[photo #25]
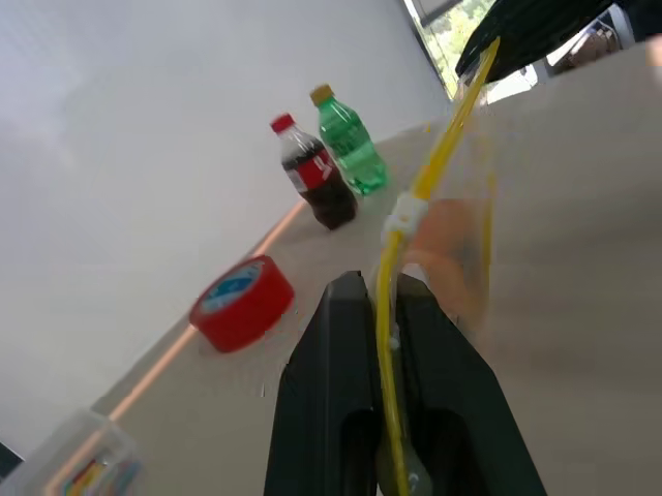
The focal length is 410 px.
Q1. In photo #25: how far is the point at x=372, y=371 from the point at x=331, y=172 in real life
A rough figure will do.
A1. 450 millimetres.

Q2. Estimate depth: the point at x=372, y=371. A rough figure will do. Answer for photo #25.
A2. 63 millimetres.

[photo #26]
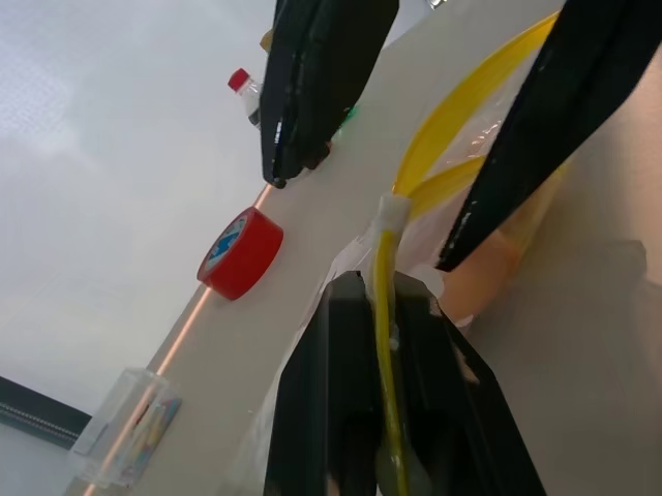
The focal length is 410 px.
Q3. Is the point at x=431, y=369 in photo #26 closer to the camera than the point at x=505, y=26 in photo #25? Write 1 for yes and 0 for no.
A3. 1

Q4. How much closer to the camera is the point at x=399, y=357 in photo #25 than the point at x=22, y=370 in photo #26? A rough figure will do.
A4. 610 millimetres.

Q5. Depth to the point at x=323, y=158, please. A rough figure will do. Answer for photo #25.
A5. 491 millimetres.

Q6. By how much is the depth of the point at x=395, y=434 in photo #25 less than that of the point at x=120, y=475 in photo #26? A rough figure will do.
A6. 289 millimetres.

